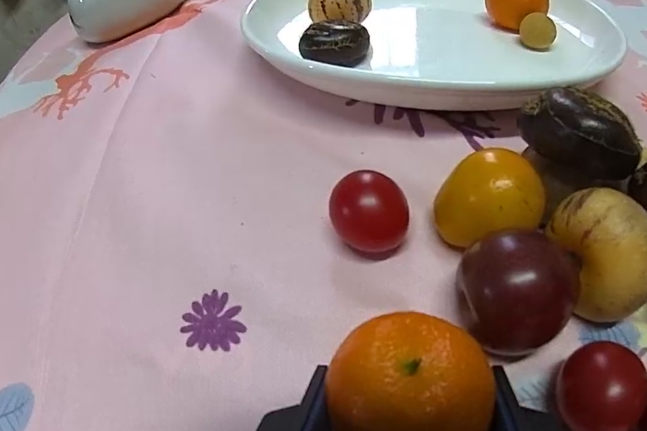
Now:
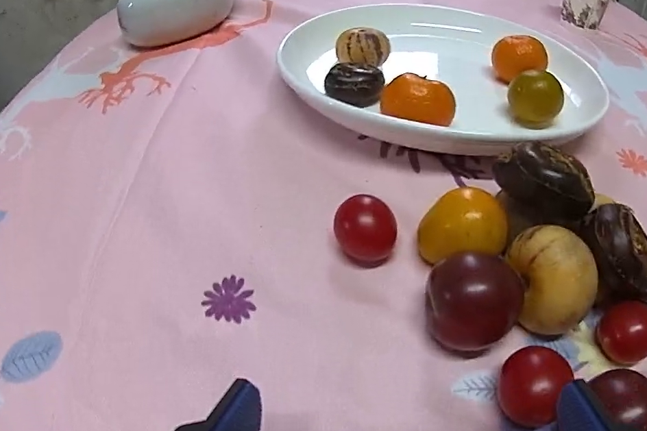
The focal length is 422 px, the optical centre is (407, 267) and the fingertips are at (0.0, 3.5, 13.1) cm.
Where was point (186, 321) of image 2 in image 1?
[164, 355]
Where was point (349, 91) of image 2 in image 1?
[330, 51]
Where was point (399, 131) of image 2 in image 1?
[395, 89]
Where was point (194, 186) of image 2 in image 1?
[161, 185]
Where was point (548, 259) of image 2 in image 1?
[607, 232]
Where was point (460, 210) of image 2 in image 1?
[487, 177]
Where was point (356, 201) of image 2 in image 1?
[354, 180]
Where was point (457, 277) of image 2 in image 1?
[498, 266]
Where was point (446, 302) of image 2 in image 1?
[487, 298]
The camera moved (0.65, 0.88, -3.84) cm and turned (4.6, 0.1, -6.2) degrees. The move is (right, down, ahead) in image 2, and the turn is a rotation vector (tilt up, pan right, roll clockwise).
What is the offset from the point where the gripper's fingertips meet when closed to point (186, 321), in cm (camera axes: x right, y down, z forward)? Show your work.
Same point in image 1: (164, 355)
Lens distortion: significant, but it mostly cancels in the depth
With the camera's turn undone = (164, 355) rotated by (-4.6, -0.1, 6.2) degrees = (149, 363)
Parallax in y = 363 - 321 = 42 px
Pixels from centre = 363 - 267 = 96 px
Depth = (focal length * move down - pixels from centre * move ahead) / parallax = (422 * 0.88 - 96 * (-3.84)) / 42 = (371.36 - (-368.64)) / 42 = 740 / 42 = 17.6 cm
Right of the camera: about -10.3 cm
Down from the camera: about 2.5 cm
From the fingertips = (right, down, depth) - fingertips = (-10.3, 2.5, 17.6) - (0.0, 3.5, 13.1) = (-10.3, -1.0, 4.5) cm
Is that point where the fingertips would close? no
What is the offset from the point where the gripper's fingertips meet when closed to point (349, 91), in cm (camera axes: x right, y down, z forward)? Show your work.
Same point in image 1: (330, 51)
Lens distortion: too large to triangulate
Depth: about 25.8 cm
Right of the camera: about -3.8 cm
Down from the camera: about -11.6 cm
From the fingertips = (right, down, depth) - fingertips = (-3.8, -11.6, 25.8) - (0.0, 3.5, 13.1) = (-3.8, -15.1, 12.7) cm
Is that point where the fingertips would close? no
